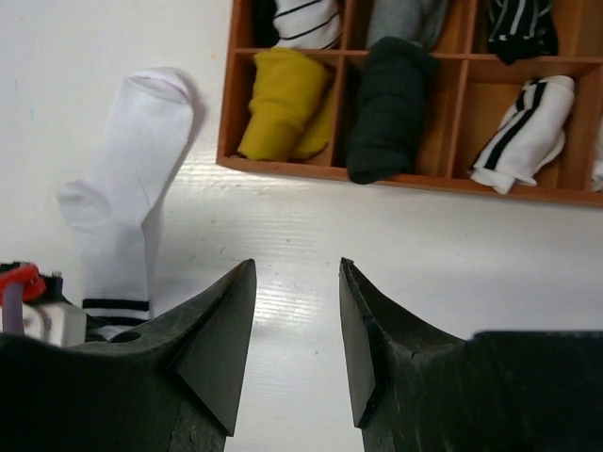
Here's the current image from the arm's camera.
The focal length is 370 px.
Along the camera's viewing axis, the white sock at column 107, row 206 is 14.3 inches out.
I need to move sideways to line up with the white sock at column 107, row 206, and the move is 7.7 inches to the left.
